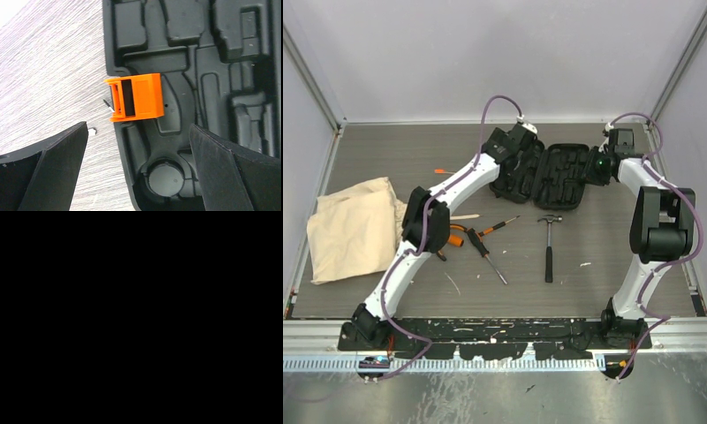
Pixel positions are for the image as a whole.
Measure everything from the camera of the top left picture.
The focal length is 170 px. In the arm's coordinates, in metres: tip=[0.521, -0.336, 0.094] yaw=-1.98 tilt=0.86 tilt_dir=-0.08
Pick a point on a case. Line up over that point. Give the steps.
Case: at (206, 66)
Going straight down, the gripper lands at: (147, 121)
Offset right in the picture ≈ 0.054 m
Offset up in the picture ≈ 0.055 m
Picture right, in the arm's axes = (cos(yaw), sin(yaw)) = (cos(-1.98), sin(-1.98)) = (-0.398, -0.917)
Picture up, in the arm's axes = (-sin(yaw), cos(yaw)) = (0.917, -0.398)
Move = offset right * picture right + offset up * picture up = 0.054 * (-0.398, -0.917) + 0.055 * (0.917, -0.398) = (0.029, -0.071) m
Goal = tip + move = (0.521, -0.336) + (0.029, -0.071) = (0.550, -0.407) m
Length of the move = sqrt(0.029^2 + (-0.071)^2) = 0.077 m
Lined up before moving (within 0.02 m)? 0.077 >= 0.02, so no
